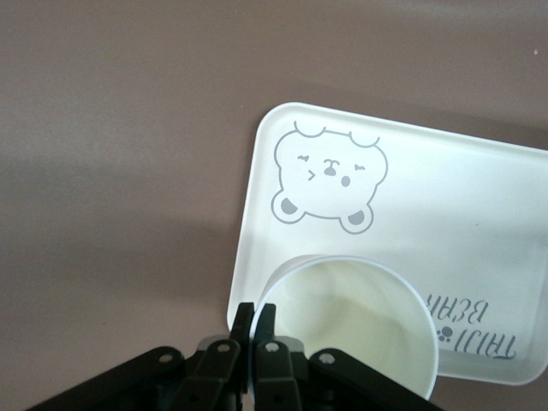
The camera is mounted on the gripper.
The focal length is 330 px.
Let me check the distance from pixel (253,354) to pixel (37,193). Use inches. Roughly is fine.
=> 10 in
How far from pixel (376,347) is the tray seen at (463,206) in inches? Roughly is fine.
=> 7 in
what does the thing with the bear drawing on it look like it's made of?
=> white plastic, by the look of it
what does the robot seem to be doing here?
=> gripping a white cup
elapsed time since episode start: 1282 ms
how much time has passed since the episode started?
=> 1282 ms have passed since the episode started.
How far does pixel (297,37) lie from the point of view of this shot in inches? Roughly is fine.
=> 11 in
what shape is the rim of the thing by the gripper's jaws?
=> the rim is round.
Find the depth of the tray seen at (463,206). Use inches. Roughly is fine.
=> 12 in
